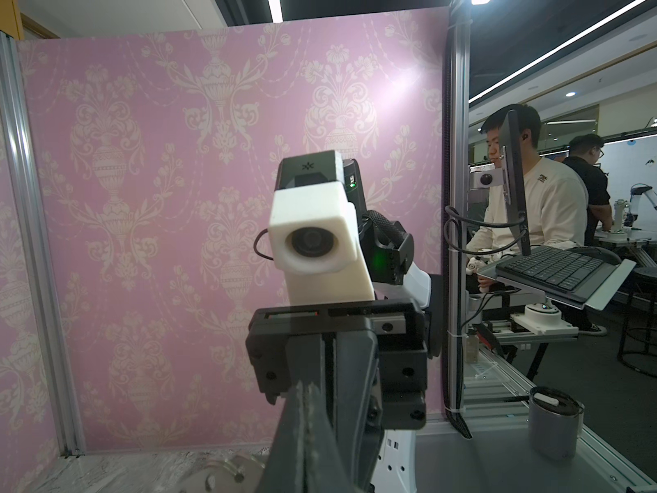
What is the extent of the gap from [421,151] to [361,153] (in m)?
0.141

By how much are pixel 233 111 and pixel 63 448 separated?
36.32 inches

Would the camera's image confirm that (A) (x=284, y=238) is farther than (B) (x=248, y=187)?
No

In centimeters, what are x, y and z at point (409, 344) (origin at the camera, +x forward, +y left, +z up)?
(17.1, -4.7, -5.4)

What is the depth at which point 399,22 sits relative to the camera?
2.058 feet

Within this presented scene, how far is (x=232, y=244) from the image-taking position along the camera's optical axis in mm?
671

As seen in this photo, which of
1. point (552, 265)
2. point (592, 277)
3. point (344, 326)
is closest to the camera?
point (344, 326)

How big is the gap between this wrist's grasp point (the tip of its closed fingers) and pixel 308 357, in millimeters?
46

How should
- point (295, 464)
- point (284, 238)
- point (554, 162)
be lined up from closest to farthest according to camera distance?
point (295, 464)
point (284, 238)
point (554, 162)

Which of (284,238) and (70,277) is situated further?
(70,277)

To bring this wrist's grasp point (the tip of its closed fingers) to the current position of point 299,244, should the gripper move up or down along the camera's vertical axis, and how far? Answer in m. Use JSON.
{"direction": "up", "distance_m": 0.050}

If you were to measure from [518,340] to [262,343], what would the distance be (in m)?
1.248

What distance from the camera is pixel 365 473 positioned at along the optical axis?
13.1cm

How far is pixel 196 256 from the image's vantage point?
66.7cm

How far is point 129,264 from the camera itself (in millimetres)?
654

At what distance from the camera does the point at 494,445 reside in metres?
0.681

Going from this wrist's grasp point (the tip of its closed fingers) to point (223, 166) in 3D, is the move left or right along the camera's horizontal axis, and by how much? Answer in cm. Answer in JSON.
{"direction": "left", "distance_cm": 24.6}

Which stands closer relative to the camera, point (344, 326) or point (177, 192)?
point (344, 326)

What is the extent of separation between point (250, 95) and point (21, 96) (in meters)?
0.525

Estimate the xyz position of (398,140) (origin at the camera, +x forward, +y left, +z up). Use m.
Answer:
(0.665, -0.160, 0.233)

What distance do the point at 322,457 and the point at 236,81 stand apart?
28.08 inches

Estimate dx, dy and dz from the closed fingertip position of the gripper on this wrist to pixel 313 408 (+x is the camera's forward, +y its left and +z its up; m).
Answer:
(-0.014, -0.005, 0.006)

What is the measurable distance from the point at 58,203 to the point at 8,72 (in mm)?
274

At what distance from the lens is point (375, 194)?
0.681 meters

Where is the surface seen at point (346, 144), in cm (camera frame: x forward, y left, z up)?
(65.8, -3.9, 22.6)

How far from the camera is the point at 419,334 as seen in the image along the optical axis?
0.548 ft

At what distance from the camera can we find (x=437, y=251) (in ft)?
2.336
